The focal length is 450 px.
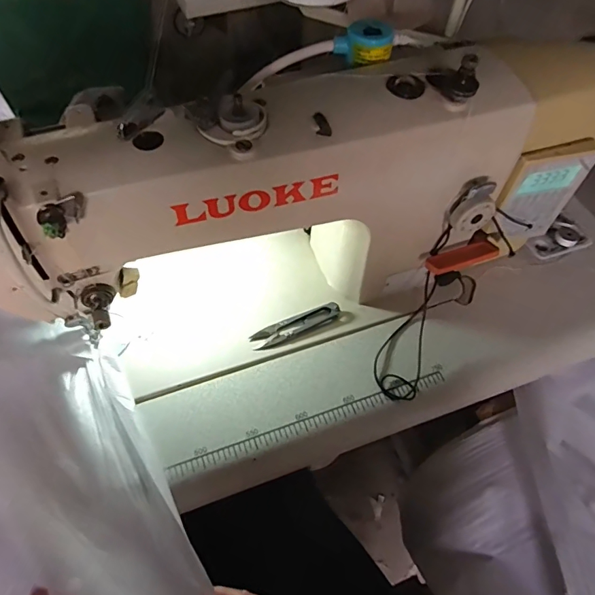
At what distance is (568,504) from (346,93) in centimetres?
53.3

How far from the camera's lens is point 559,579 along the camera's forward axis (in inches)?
20.68

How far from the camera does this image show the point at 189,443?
421mm

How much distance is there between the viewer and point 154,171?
316 millimetres

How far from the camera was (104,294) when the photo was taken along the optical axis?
367 millimetres

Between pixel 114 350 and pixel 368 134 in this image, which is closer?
pixel 368 134

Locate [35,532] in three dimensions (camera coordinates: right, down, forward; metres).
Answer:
(-0.211, 0.190, 0.351)

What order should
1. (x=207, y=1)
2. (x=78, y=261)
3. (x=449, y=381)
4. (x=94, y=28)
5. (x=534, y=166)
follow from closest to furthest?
1. (x=78, y=261)
2. (x=534, y=166)
3. (x=449, y=381)
4. (x=207, y=1)
5. (x=94, y=28)

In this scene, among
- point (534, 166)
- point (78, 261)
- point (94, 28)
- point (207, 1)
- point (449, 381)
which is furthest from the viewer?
point (94, 28)

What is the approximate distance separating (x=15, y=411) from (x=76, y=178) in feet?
0.78

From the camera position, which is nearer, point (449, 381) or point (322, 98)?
point (322, 98)

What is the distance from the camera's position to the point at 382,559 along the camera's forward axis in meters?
1.05

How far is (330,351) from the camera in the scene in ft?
1.58

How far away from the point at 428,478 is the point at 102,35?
2.54 m

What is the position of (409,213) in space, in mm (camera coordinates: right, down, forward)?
(102, -76, 423)

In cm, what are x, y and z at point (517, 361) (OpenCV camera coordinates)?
(23.9, 7.0, 49.1)

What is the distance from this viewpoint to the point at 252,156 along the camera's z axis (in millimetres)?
324

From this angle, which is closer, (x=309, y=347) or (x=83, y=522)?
(x=83, y=522)

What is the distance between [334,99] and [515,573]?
60.5 centimetres

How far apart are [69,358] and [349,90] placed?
362 millimetres

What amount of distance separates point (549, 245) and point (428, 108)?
318mm

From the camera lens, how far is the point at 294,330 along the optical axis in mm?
488

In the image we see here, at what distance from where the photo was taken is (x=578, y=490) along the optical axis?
0.56 m
